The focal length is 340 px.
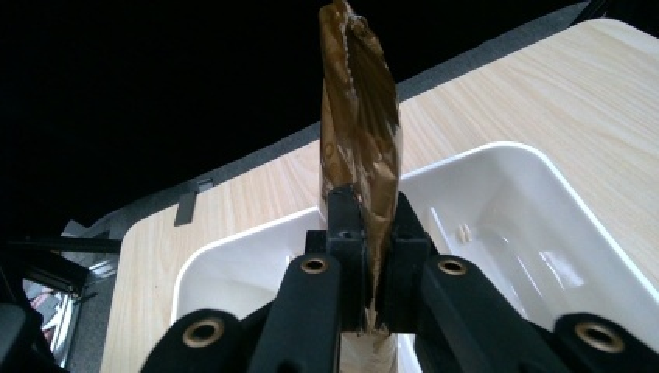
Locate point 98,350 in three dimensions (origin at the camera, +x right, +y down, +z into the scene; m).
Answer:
(-0.785, 0.558, 1.145)

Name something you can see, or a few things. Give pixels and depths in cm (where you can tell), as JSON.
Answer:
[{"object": "tray", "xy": [536, 193], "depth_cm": 20.1}, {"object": "packet", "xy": [358, 123]}]

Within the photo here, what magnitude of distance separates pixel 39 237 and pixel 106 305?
1.102ft

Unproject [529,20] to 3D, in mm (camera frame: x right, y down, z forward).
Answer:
(730, -605, 1214)

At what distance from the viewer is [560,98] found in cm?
31.9

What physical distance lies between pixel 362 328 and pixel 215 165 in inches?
48.47

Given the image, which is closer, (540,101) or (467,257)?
(467,257)

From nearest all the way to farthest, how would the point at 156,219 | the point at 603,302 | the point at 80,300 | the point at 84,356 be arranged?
the point at 603,302 < the point at 156,219 < the point at 84,356 < the point at 80,300

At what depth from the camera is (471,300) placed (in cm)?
6.0

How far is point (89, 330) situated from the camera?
1204 millimetres

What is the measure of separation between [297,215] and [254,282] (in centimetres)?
8.3

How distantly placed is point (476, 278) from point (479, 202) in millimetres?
190

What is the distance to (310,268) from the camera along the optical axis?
2.89 inches

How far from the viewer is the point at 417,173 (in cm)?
20.7

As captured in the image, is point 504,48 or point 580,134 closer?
point 580,134

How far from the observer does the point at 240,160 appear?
1.239 metres

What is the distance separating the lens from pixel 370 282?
0.082 meters

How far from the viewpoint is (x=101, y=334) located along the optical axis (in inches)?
46.28
